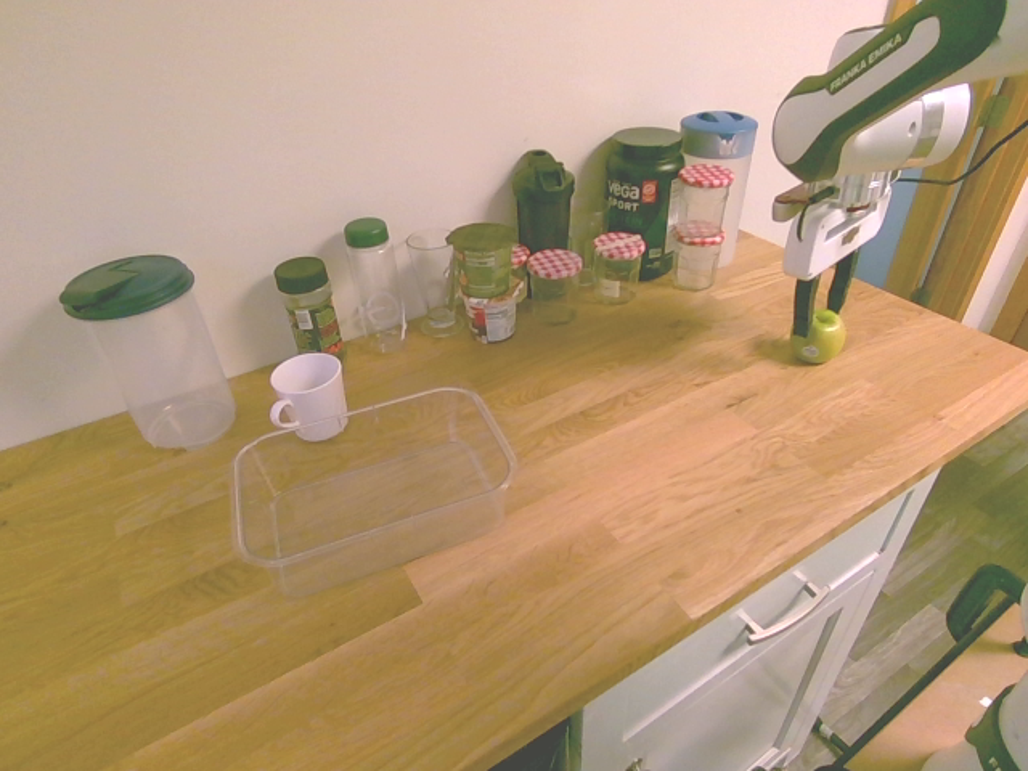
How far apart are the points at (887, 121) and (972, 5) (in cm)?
15.9
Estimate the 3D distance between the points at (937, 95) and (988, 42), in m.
0.166
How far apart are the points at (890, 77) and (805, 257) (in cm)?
24.5
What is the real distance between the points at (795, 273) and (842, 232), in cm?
8.1
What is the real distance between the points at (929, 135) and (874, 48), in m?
0.134
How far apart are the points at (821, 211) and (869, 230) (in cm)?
13.9
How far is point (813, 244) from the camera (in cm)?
71.1
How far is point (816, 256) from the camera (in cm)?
72.4
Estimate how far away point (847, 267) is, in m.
0.829
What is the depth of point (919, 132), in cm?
59.0
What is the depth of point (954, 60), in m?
0.450
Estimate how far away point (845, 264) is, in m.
0.829
